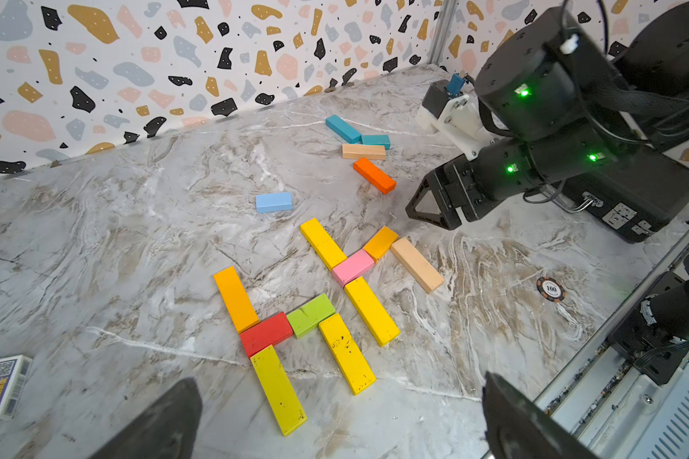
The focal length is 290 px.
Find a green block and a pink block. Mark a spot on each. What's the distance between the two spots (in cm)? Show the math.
Green block: pixel (304, 318), depth ≈ 37.2 cm
Pink block: pixel (351, 269), depth ≈ 41.6 cm
Offset in the image plane ≈ 8.4 cm
Depth offset = 41.6 - 37.2 = 4.4 cm
Distance = sqrt(offset in the image plane^2 + depth offset^2) = sqrt(8.4^2 + 4.4^2) = 9.5 cm
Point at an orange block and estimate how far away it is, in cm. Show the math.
Pixel: (365, 168)
Opposite edges: (357, 160), (392, 189)
Apparent size = sqrt((392 - 357)^2 + (189 - 160)^2) = 45 px
True size ≈ 8.8 cm
Distance = focal length * true size / apparent size = 290 * 8.8 / 45 = 56.7 cm
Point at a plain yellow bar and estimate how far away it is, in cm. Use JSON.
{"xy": [383, 327], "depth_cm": 37.1}
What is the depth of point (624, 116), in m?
0.214
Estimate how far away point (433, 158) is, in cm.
60.3
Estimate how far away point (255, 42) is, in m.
0.600
